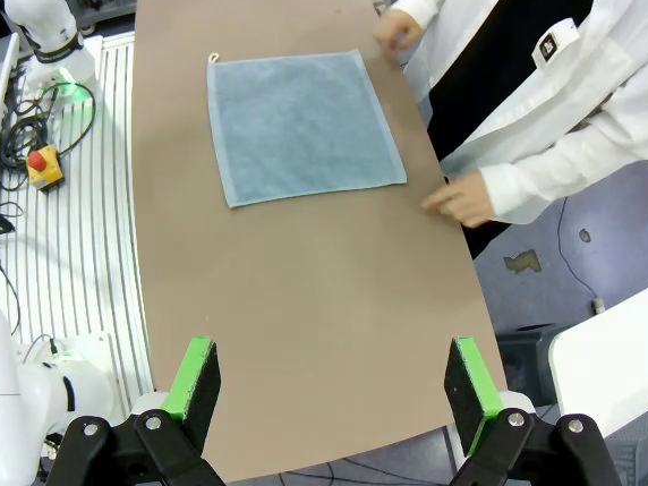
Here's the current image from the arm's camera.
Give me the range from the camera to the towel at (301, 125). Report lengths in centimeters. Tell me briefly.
Along the camera's viewing axis, the towel at (301, 125) is 78.4 cm out.
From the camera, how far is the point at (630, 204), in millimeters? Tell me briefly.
The z-distance from the camera to the point at (630, 204) is 2026 mm.
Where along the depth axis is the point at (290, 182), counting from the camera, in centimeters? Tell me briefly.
The estimated depth of the point at (290, 182) from the camera is 74.2 cm.
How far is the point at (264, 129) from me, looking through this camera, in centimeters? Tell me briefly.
From the lens, the point at (264, 129) is about 77.0 cm away.
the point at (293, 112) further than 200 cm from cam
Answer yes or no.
no
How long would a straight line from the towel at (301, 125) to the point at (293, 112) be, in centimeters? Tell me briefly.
The 3D distance between the towel at (301, 125) and the point at (293, 112) comes to 3.4 cm.
